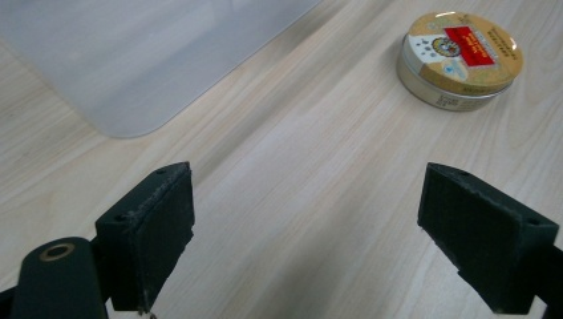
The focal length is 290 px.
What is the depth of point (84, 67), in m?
0.195
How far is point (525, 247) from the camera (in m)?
0.062
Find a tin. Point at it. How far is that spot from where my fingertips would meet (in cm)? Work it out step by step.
Where the fingertips would meet: at (306, 178), depth ≈ 11.4 cm
Tin: at (460, 60), depth ≈ 17.4 cm
Forward = object depth - fingertip depth = 17.4 - 11.4 = 6.0 cm
Right of the fingertips ≈ 9.9 cm
Down from the fingertips ≈ -6.8 cm
Total distance = √(forward² + right² + down²) = √(6.0² + 9.9² + (-6.8)²) = 13.4 cm
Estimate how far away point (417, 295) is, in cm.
13.3
